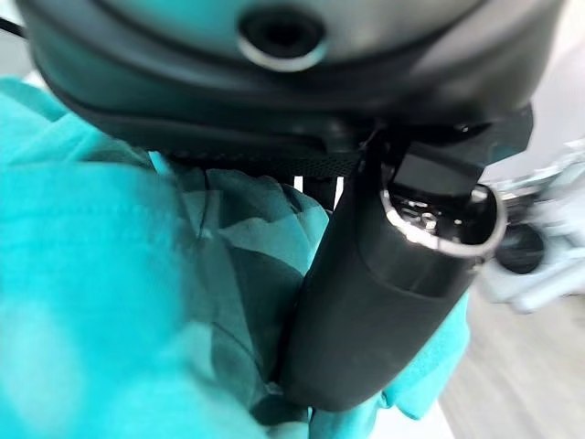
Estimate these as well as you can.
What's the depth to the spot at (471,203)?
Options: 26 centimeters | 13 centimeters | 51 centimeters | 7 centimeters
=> 7 centimeters
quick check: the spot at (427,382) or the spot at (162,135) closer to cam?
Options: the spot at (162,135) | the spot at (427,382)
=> the spot at (162,135)
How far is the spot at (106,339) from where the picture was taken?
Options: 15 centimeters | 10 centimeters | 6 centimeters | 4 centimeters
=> 6 centimeters
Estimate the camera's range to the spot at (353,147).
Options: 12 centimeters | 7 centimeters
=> 7 centimeters
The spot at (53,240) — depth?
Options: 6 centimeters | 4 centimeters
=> 6 centimeters
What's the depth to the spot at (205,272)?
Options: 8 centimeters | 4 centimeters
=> 8 centimeters
